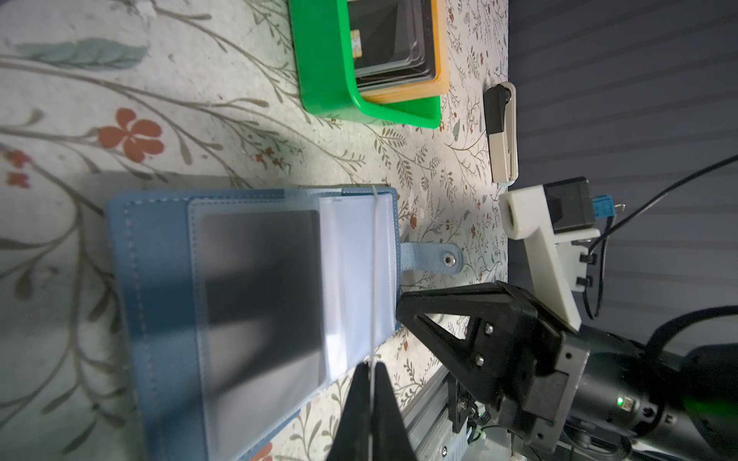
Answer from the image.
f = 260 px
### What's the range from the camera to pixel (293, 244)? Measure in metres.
0.117 m.

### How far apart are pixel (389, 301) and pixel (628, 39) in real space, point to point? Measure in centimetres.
67.2 cm.

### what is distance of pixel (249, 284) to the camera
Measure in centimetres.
10.0 cm.

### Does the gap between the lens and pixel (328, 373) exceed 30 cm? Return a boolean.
False

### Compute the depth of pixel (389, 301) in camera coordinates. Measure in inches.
7.2 in.

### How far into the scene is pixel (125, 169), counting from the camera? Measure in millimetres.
81 mm.

